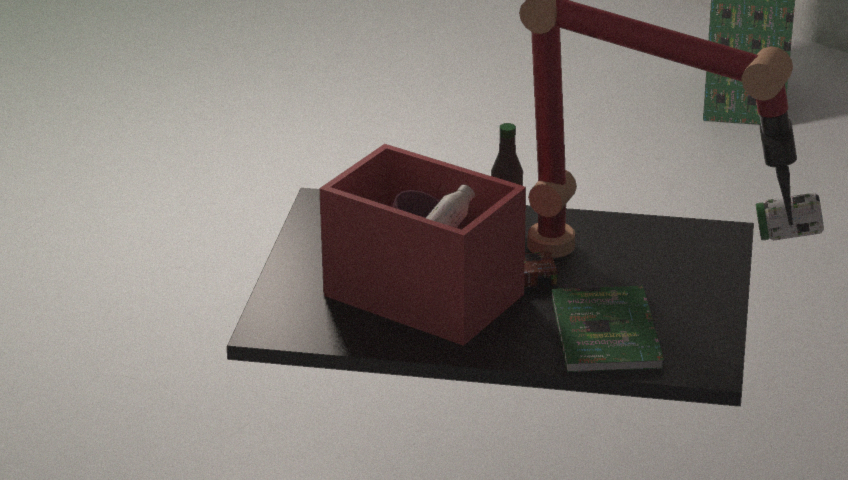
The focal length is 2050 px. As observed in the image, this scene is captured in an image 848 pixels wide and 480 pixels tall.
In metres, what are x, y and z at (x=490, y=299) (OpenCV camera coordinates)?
(0.116, 0.104, 3.579)

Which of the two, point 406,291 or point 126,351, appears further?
point 126,351

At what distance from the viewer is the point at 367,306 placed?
3.635m

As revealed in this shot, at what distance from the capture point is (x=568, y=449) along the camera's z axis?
433.7 centimetres

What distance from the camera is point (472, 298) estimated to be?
3521mm

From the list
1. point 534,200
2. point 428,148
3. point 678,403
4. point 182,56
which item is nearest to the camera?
point 534,200

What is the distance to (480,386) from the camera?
4542 mm

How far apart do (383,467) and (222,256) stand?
958mm

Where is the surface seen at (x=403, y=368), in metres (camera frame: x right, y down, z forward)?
(-0.035, 0.220, 3.506)

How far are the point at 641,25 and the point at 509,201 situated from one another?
37.6cm

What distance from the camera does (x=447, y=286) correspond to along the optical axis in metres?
3.504

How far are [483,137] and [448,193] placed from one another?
1.918m

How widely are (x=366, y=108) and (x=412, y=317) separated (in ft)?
7.235

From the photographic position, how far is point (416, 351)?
138.88 inches

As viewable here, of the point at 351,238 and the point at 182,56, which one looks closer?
the point at 351,238

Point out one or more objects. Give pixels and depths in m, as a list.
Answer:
- book [606,329]: 3.551 m

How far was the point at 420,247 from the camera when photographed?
3500 mm

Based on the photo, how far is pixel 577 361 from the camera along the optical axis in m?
3.466
